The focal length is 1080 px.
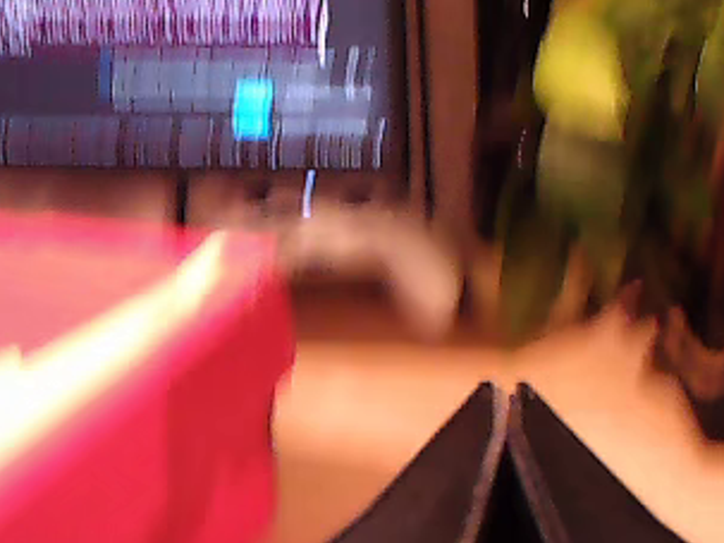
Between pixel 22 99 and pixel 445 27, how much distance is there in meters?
0.198

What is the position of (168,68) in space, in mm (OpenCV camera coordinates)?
(-83, -88, 474)

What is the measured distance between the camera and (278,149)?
0.475 m

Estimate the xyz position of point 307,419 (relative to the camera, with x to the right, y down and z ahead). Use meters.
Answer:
(-0.024, 0.068, 0.512)

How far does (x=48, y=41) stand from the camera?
1.585 ft

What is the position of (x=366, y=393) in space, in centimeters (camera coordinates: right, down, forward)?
(0.3, 5.8, 52.9)

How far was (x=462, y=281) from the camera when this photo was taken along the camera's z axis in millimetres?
584

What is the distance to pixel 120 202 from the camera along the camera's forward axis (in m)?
0.656

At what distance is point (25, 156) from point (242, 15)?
12.2 centimetres

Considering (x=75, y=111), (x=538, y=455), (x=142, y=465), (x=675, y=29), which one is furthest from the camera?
(x=75, y=111)

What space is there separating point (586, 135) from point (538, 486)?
0.350 m

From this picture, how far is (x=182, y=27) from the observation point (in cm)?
46.7

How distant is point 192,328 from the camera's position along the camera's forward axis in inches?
13.94

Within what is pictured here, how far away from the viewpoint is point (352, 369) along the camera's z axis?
55.3cm

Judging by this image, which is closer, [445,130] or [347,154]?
[347,154]

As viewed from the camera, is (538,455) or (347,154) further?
(347,154)

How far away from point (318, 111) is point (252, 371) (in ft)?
0.423

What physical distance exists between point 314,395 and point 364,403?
2.5 cm

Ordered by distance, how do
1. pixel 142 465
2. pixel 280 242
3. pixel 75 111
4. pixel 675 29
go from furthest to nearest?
pixel 280 242, pixel 75 111, pixel 675 29, pixel 142 465

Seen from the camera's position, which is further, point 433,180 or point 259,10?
point 433,180

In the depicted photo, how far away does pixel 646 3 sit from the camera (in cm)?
40.7

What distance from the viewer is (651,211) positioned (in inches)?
18.41

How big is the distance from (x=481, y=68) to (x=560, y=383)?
0.167 metres
